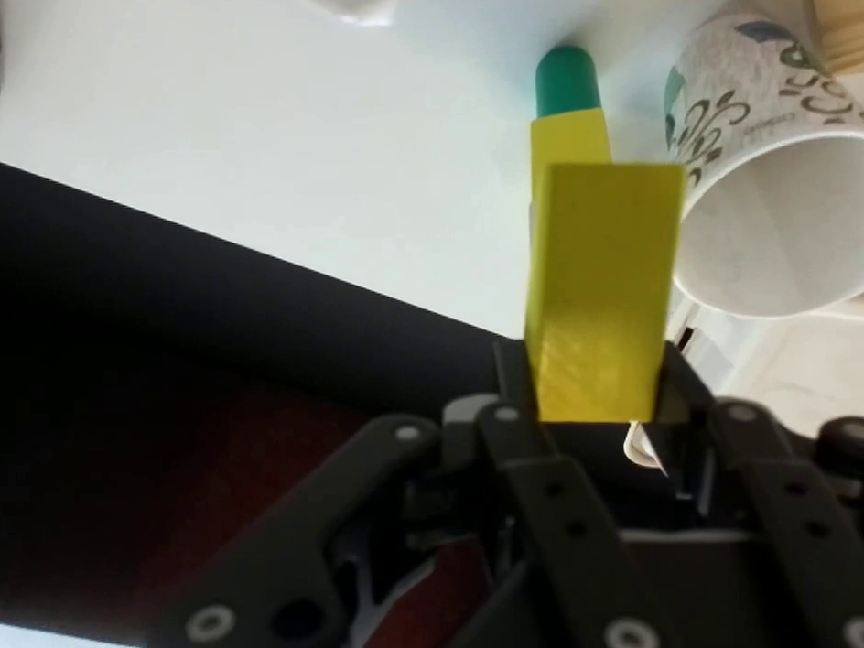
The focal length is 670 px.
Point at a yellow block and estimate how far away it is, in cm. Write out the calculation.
Location: (611, 205)
Endpoints: (591, 422), (612, 165)
Span in pixels = √((612 − 591)² + (422 − 165)²) = 258 px
Real span ≈ 5.8 cm
Distance = focal length × real span / span in pixels = 670 × 5.8 / 258 = 15.1 cm
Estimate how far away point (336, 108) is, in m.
0.340
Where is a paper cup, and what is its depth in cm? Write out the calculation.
Location: (810, 187)
Endpoints: (795, 39), (809, 311)
Span in pixels = √((809 − 795)² + (311 − 39)²) = 272 px
Real span ≈ 10.8 cm
Distance = focal length × real span / span in pixels = 670 × 10.8 / 272 = 26.6 cm
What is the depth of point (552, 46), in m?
0.310
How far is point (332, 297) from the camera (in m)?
0.770
